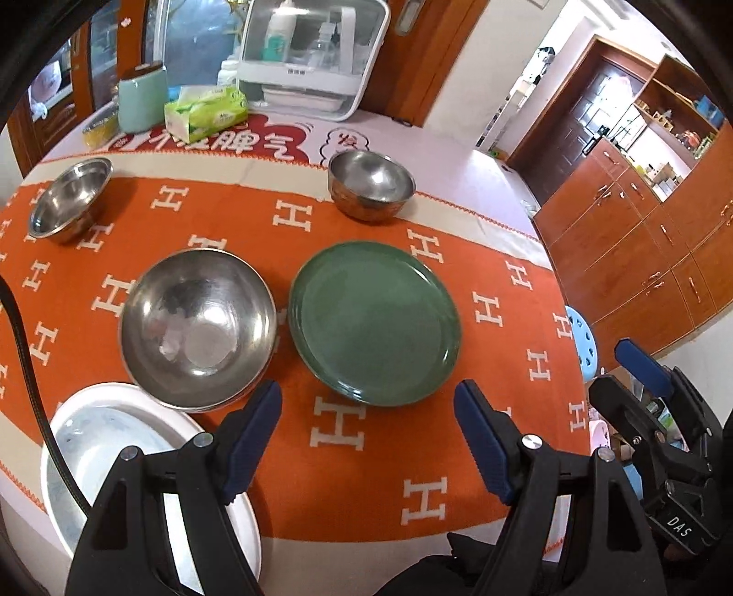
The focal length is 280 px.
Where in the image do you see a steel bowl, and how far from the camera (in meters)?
[197,328], 0.195 meters

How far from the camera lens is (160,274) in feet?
0.57

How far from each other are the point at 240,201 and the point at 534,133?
3274 mm

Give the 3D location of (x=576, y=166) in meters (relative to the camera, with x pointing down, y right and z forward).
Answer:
(-1.366, 1.999, 1.842)

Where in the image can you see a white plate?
[96, 440]

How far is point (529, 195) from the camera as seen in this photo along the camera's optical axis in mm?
2412

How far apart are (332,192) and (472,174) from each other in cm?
37.7

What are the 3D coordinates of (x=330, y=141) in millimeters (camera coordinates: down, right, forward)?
(-298, -61, 430)

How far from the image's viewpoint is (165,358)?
6.83 inches

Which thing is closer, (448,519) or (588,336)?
(448,519)

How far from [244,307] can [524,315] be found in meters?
0.36

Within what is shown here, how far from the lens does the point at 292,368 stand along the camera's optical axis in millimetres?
237

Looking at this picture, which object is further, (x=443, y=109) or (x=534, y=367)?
(x=443, y=109)

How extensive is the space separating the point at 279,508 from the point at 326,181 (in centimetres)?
39.0

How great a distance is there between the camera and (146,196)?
0.27m

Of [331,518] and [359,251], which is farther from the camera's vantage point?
[359,251]

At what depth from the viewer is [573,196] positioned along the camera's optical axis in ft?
4.89

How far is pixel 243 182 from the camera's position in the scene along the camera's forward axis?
324 mm

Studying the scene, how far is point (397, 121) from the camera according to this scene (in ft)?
1.84
